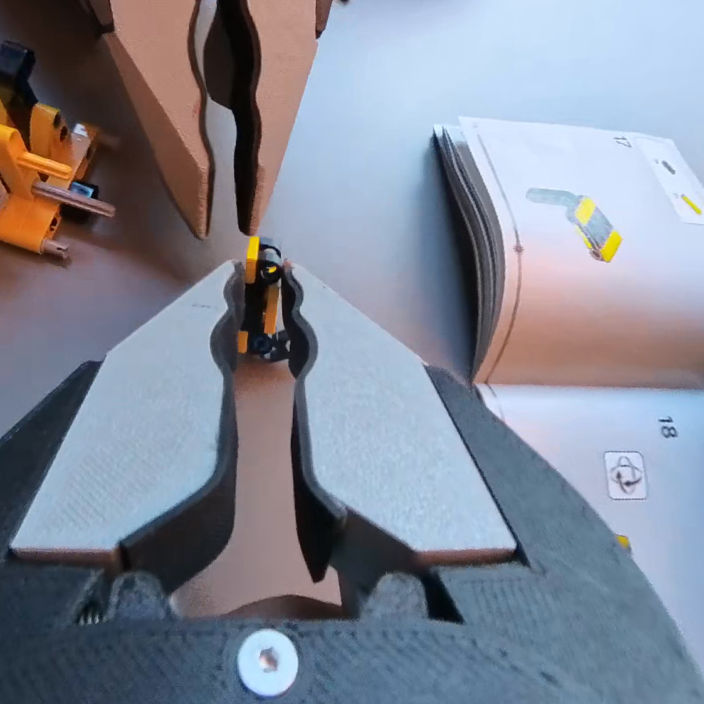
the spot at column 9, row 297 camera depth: 6 in
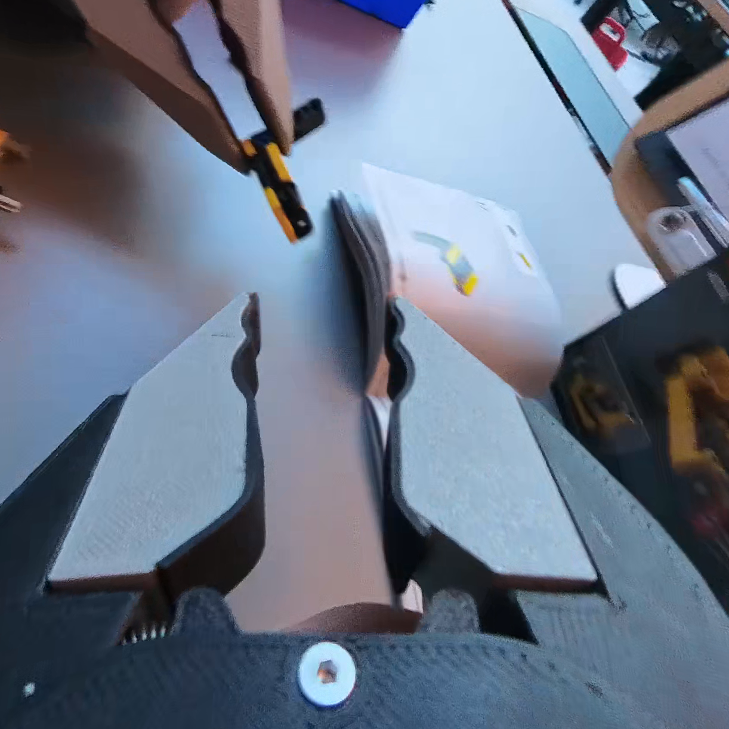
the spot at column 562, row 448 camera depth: 3 in
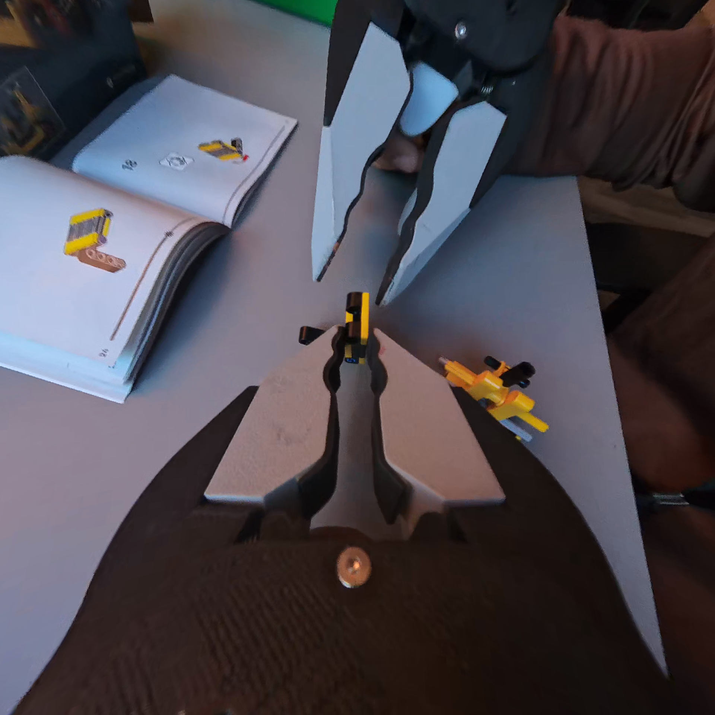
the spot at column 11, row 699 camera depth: 4 in
